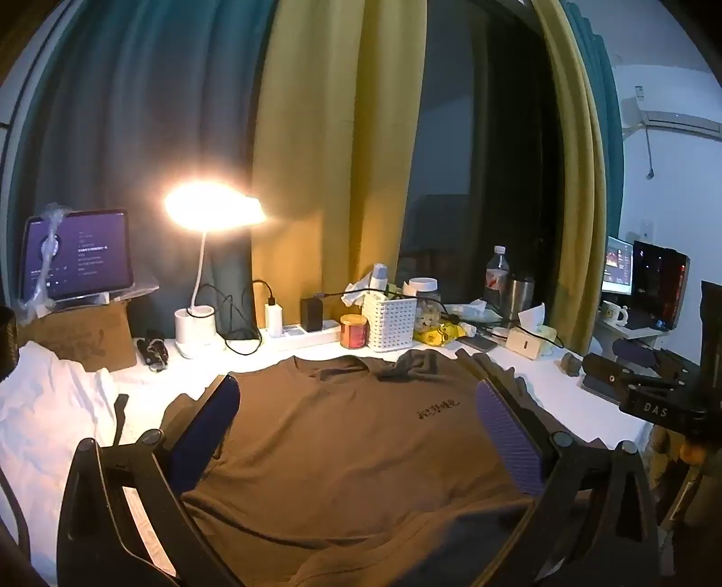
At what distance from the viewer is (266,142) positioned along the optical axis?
451mm

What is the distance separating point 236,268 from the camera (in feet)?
1.769

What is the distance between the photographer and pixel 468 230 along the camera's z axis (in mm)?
1104

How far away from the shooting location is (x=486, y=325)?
0.674 metres

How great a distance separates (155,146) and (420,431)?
0.661 meters

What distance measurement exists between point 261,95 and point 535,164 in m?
1.068

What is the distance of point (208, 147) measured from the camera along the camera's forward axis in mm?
407

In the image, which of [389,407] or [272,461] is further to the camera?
[389,407]

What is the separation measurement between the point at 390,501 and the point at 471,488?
96 mm

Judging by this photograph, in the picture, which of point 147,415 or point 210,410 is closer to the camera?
point 210,410

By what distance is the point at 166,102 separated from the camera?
0.327m

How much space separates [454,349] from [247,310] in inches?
18.63

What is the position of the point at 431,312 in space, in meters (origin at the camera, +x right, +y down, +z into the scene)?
(0.164, 0.033, 0.617)

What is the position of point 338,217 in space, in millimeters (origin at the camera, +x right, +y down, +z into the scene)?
(-46, -178, 596)

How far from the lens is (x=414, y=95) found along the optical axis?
46.5cm

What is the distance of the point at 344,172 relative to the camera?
0.571 meters

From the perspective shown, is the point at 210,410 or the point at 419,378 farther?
the point at 419,378
